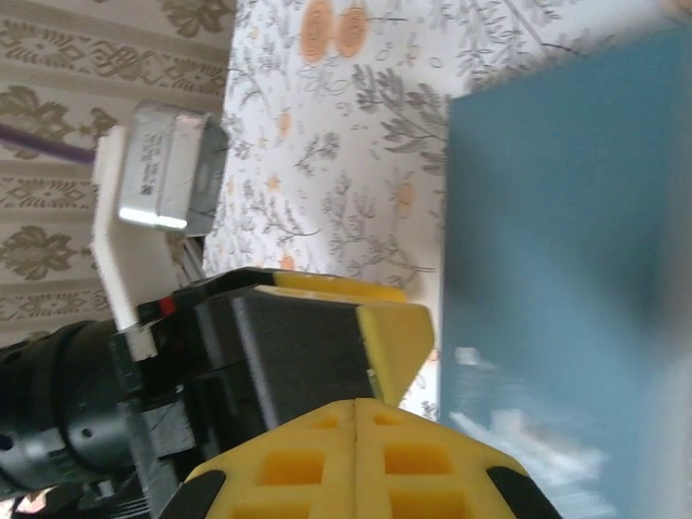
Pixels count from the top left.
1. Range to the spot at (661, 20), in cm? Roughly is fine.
12 centimeters
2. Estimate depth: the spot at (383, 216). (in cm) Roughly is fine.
23 centimeters
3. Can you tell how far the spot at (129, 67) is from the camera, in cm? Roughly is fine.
41 centimeters
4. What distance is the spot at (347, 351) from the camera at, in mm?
124 millimeters
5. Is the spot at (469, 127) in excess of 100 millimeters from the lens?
yes
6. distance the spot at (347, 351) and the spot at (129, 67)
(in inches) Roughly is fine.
16 inches
